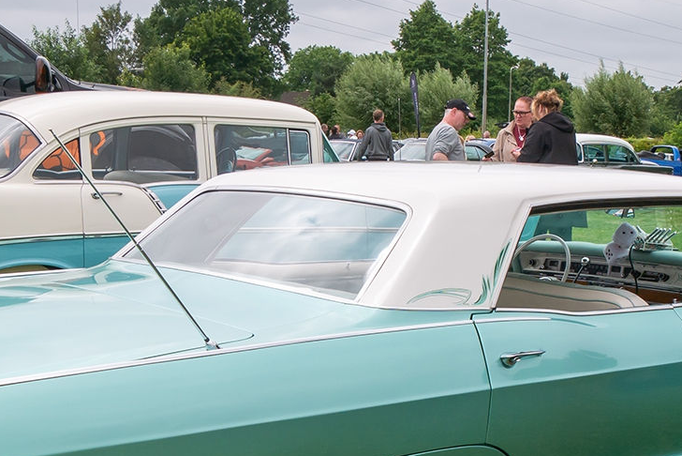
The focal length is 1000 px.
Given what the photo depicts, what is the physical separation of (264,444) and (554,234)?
201 centimetres

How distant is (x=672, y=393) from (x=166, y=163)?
12.8 feet

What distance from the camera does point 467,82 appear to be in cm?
5755

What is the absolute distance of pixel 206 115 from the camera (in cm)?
637

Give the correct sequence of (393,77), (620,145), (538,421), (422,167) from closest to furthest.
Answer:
(538,421) < (422,167) < (620,145) < (393,77)

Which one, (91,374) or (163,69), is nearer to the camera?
(91,374)

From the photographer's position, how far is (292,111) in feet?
22.4

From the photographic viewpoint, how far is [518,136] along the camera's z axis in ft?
30.8

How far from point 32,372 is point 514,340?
4.29ft

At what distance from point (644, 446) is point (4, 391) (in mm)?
1933

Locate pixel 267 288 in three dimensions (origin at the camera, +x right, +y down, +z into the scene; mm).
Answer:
(-216, 179, 2938)

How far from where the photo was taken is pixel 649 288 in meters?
4.04

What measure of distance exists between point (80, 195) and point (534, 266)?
9.41 ft

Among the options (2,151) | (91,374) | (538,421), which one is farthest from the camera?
(2,151)

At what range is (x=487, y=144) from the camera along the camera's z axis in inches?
787

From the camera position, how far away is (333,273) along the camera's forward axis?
290 centimetres

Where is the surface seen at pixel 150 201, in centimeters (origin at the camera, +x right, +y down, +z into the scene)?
(-112, -15, 589)

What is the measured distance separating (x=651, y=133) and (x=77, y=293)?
47709mm

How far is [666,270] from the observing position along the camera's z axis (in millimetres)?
4065

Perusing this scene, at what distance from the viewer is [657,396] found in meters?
3.02

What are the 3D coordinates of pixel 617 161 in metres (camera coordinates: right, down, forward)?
(5.32, -1.26, 19.24)

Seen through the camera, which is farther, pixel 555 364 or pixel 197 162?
pixel 197 162
